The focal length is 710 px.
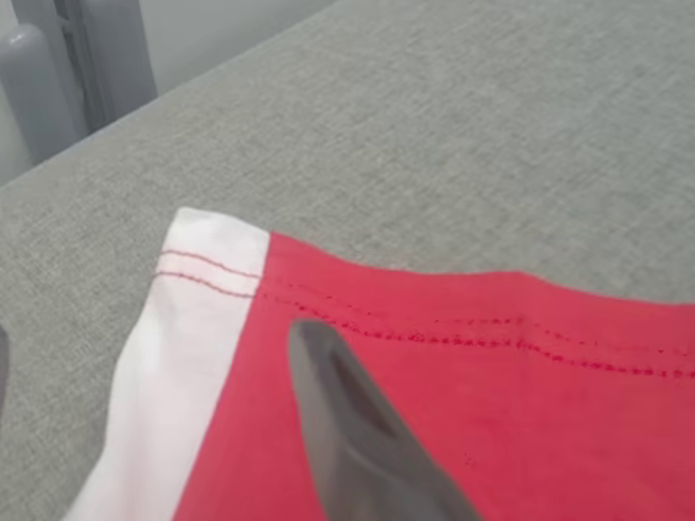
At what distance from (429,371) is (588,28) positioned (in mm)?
136

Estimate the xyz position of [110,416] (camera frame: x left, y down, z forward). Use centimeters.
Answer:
(4.7, 3.2, 13.9)

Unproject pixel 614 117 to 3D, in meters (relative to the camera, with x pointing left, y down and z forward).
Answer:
(-0.068, -0.037, 0.209)

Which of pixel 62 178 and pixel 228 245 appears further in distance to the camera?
pixel 62 178

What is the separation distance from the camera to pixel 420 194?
0.189m

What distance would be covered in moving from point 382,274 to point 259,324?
0.102 feet

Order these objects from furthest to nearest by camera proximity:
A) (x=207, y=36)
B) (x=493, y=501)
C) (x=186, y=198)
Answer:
(x=207, y=36), (x=186, y=198), (x=493, y=501)

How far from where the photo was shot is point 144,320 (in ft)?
0.499

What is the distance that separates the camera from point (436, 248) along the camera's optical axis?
177 mm

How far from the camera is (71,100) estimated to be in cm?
49.6

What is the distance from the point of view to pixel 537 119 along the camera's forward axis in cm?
20.8

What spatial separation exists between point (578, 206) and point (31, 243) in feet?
0.447

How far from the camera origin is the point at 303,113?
0.211 meters

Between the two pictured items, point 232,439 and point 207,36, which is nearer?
point 232,439

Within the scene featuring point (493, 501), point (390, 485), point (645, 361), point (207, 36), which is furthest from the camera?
point (207, 36)

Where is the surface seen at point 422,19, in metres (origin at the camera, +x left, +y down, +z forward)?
(-0.023, -0.077, 0.243)

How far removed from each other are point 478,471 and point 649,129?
0.112 m

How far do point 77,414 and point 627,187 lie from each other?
0.140 m

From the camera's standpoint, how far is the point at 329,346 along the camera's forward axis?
0.316 ft

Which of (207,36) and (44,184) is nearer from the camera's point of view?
(44,184)

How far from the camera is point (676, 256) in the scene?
0.178 m

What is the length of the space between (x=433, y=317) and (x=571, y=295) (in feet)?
0.094

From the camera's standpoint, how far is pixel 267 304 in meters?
0.158
